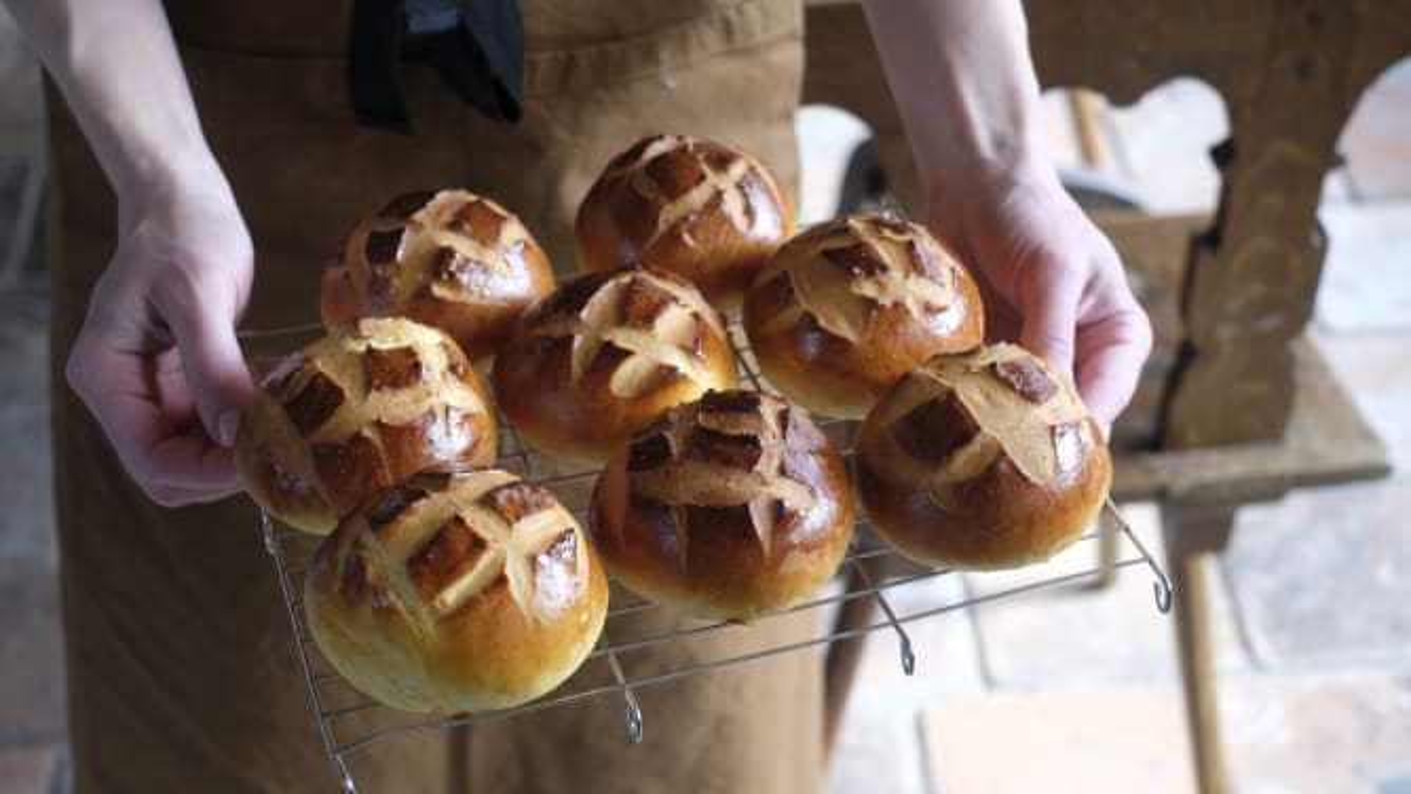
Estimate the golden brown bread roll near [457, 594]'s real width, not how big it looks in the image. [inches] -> 3.7 in
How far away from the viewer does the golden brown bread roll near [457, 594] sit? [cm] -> 77.9 cm
